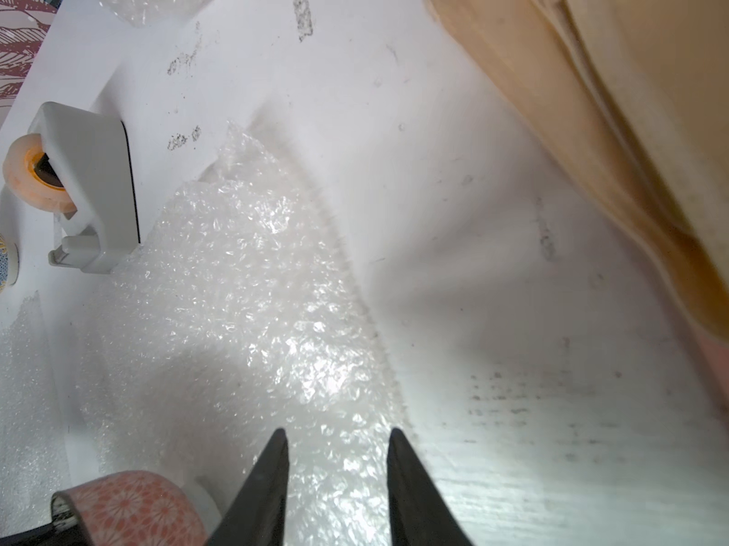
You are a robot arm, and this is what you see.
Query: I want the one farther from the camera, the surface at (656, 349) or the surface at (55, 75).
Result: The surface at (55, 75)
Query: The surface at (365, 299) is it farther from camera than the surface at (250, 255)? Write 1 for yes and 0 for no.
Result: 0
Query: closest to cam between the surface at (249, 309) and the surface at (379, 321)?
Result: The surface at (379, 321)
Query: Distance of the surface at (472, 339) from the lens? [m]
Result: Approx. 0.119 m
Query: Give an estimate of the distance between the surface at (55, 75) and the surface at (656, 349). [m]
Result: Approx. 0.531 m
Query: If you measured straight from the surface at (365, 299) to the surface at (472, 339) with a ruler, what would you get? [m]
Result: Approx. 0.046 m
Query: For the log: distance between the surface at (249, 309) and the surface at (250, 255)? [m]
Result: Approx. 0.029 m
